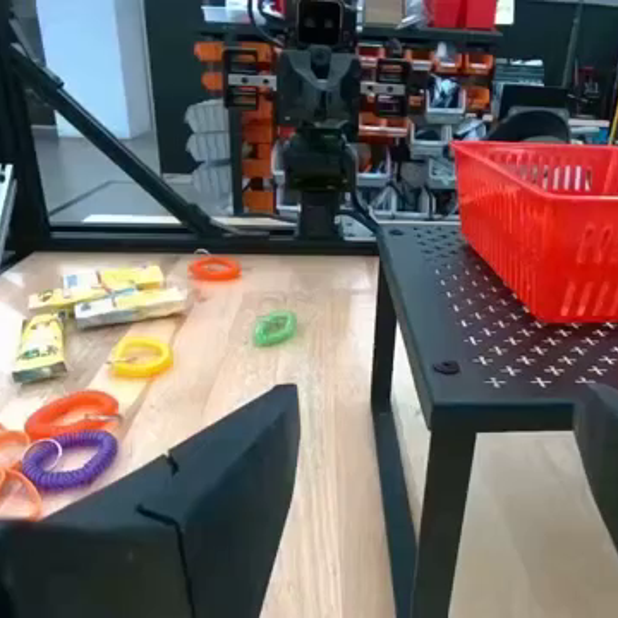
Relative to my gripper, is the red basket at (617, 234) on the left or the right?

right

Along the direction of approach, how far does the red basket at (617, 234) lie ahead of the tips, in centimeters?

10.8 centimetres

